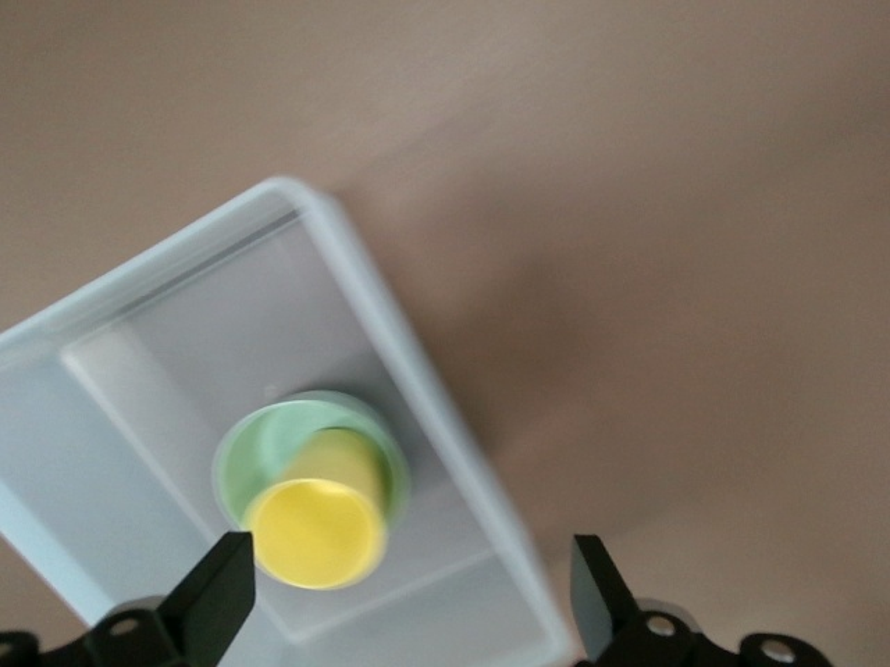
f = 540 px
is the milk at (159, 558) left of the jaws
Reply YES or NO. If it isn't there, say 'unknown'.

unknown

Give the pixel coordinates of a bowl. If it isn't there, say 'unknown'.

(266, 450)

